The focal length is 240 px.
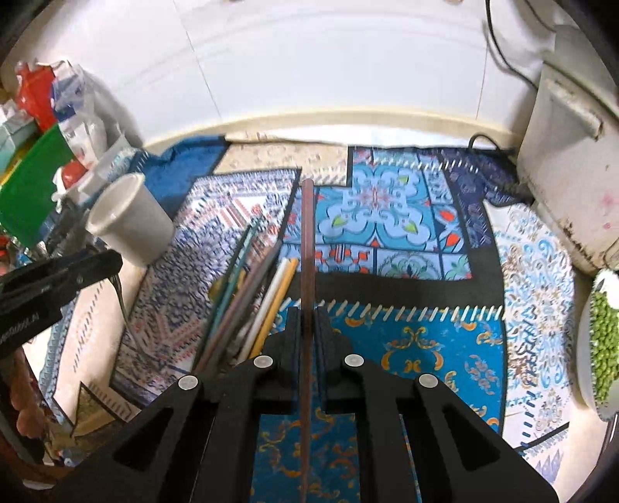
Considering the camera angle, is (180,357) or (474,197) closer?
(180,357)

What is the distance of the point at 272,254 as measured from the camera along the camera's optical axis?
23.9 cm

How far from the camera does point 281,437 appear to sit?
14.7 cm

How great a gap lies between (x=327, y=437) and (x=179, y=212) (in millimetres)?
326

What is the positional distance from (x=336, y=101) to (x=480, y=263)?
0.987 ft

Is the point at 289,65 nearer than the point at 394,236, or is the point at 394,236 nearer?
the point at 394,236

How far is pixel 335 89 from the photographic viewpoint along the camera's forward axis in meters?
0.29

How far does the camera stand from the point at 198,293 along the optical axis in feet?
0.76

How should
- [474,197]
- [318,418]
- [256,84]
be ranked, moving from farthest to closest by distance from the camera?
[256,84]
[474,197]
[318,418]

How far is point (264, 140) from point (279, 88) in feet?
0.30

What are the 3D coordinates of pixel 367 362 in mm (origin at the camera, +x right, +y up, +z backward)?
(23, -38, -77)

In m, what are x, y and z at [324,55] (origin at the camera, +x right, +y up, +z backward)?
(0.031, 0.282, -0.248)

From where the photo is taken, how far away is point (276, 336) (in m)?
0.10

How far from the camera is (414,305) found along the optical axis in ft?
0.61

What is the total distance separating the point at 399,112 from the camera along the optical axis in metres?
0.29

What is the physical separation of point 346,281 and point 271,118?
0.963 ft

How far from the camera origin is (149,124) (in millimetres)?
376
